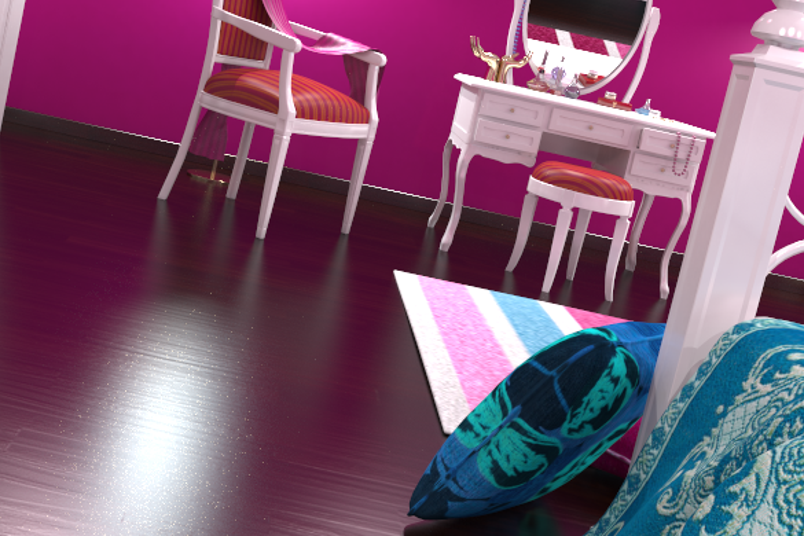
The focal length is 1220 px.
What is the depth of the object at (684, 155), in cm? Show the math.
Edge pixels: (688, 135), (678, 176)
Physical size ≈ 14.0 cm
Size in the image = √((688 - 678)² + (176 - 135)²) = 42 px
Depth = focal length · physical size / size in the image = 1220 · 14.0 / 42 = 406.7 cm
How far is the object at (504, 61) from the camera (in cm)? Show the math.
Edge pixels: (469, 38), (532, 56)
Physical size ≈ 23.7 cm
Size in the image = √((532 - 469)² + (56 - 38)²) = 66 px
Depth = focal length · physical size / size in the image = 1220 · 23.7 / 66 = 438.1 cm
